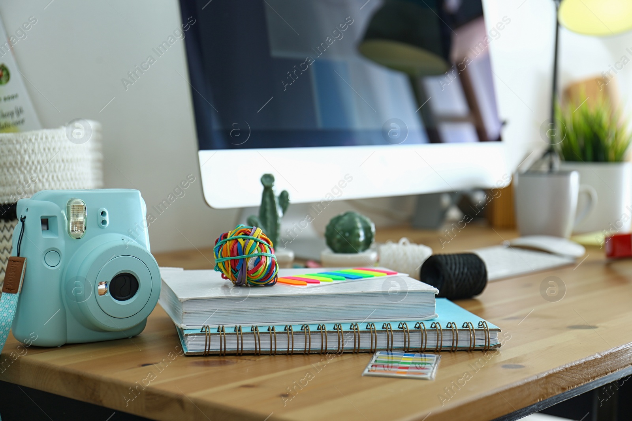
Prompt: Give the 3D distance separating the white notebook at (291, 300) and the computer mouse at (550, 245). Reply in plain English.
Response: The distance separating the white notebook at (291, 300) and the computer mouse at (550, 245) is roughly 52.0 cm.

Prompt: If I'm looking through this camera, how far away is the white notebook at (291, 300)? Reply in plain English.
Response: The depth of the white notebook at (291, 300) is 62.8 cm.

Prompt: i need the depth for the keyboard
Reply in plain English.
Response: The keyboard is at a depth of 96.9 cm.

Prompt: how much deeper in the frame is the surface at (159, 239) than the teal spiral notebook at (347, 336)
Reply in plain English.
Response: Relative to the teal spiral notebook at (347, 336), the surface at (159, 239) is further back by 49.1 cm.

Prompt: When you look at this photo, can you tell me which of the two, the computer mouse or the mint green camera, is positioned farther away from the camera that took it? Reply in plain English.
Response: Seen from the camera, of the computer mouse and the mint green camera the further one is the computer mouse.

